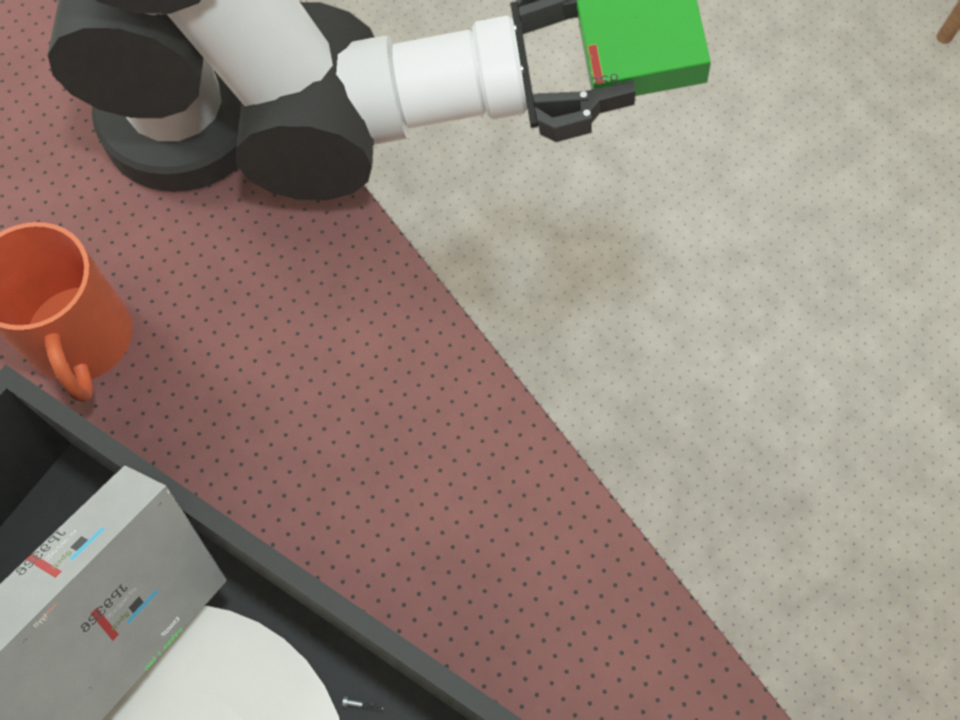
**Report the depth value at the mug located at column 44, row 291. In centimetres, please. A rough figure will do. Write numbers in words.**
Seventy-nine centimetres

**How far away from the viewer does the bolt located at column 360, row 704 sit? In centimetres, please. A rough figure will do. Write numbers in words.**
Sixty-nine centimetres

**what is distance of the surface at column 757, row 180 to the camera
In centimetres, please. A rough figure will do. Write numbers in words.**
One hundred sixty-nine centimetres

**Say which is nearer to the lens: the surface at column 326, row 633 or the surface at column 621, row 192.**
The surface at column 326, row 633

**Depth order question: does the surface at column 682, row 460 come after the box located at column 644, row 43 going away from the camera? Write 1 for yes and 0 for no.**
1

